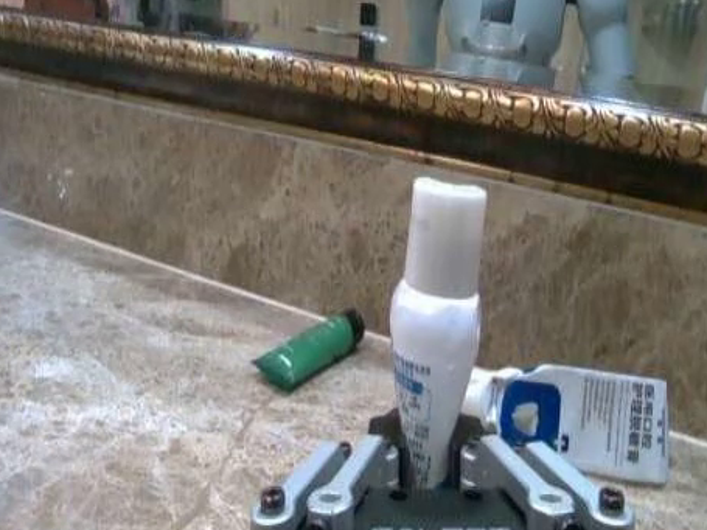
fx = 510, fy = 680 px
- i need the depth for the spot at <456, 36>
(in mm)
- 1178 mm
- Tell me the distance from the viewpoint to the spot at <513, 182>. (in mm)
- 401 mm
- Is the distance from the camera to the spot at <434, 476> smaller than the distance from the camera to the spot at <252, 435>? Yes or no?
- Yes
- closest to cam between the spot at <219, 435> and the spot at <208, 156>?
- The spot at <219, 435>
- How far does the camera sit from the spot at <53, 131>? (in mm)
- 601 mm
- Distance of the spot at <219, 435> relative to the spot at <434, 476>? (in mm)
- 165 mm
